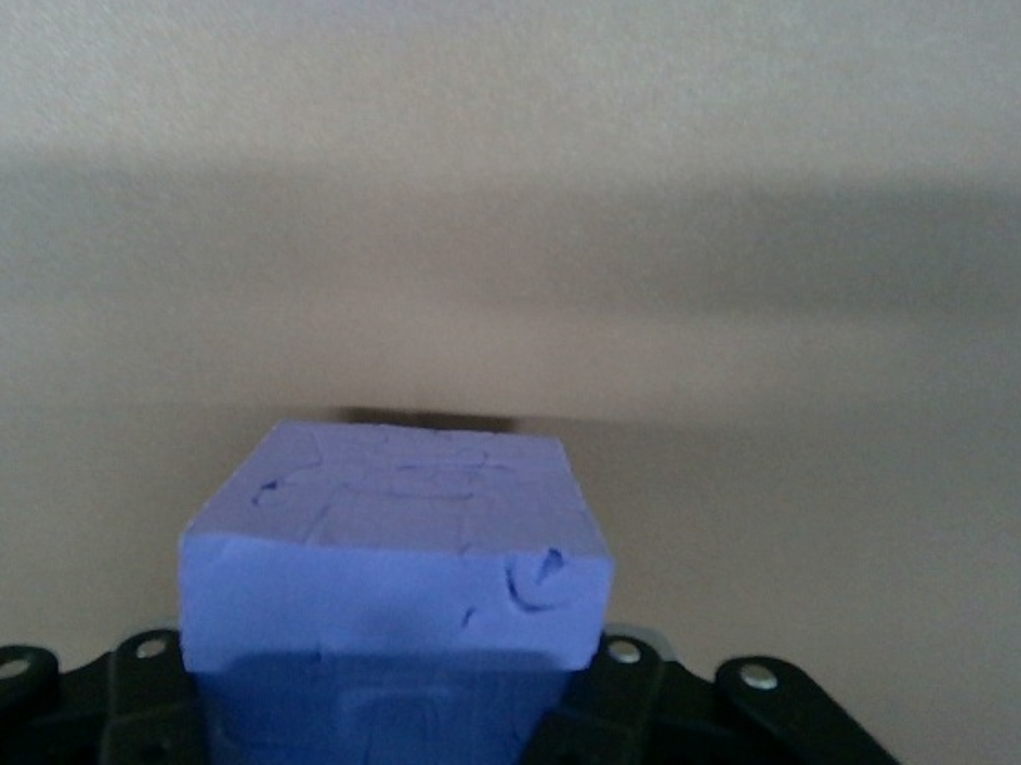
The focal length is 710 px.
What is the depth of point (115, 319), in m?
0.162
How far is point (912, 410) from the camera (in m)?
0.174
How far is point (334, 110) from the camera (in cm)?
15.1
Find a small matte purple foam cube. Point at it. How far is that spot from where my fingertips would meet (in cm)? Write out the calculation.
Where the fingertips would meet: pixel (406, 602), depth ≈ 16.4 cm
Small matte purple foam cube: pixel (398, 587), depth ≈ 10.0 cm
Ahead = object depth - fingertip depth = 10.0 - 16.4 = -6.4 cm
Right of the fingertips ≈ 0.3 cm
Down from the fingertips ≈ -2.6 cm
Straight-line distance = sqrt(ahead^2 + right^2 + down^2) = sqrt((-6.4)^2 + 0.3^2 + (-2.6)^2) = 6.9 cm
